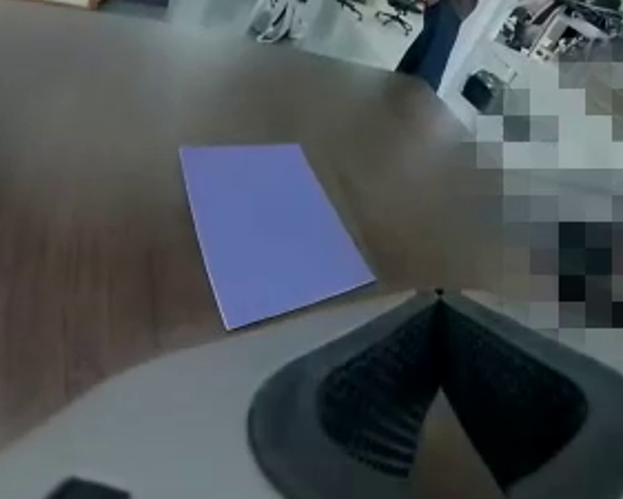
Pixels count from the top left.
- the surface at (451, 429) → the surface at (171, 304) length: 25 cm
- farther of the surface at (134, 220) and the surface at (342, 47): the surface at (342, 47)
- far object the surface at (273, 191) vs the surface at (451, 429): the surface at (273, 191)
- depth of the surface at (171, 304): 30 cm
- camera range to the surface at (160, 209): 34 cm
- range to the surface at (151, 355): 27 cm
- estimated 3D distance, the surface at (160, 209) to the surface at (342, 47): 313 cm
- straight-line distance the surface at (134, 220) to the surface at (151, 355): 12 cm
